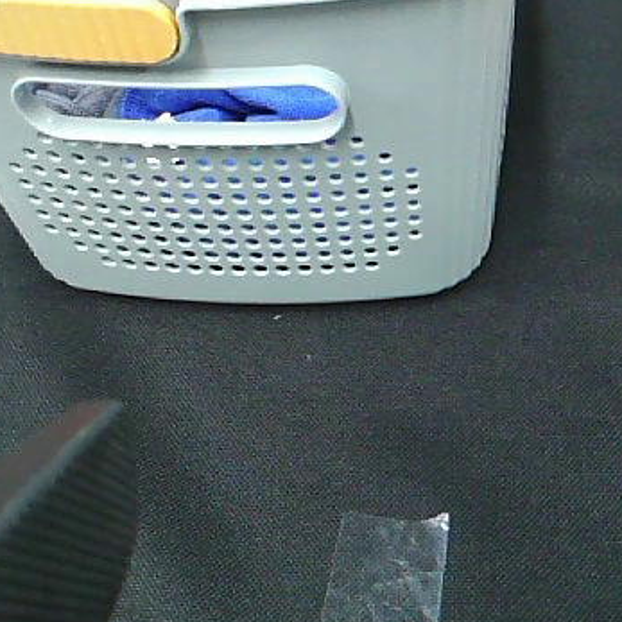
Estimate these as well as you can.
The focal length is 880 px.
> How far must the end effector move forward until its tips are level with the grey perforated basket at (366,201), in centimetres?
Around 24.3 cm
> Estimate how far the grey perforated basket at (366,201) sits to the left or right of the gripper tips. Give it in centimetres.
Left 1.3 cm
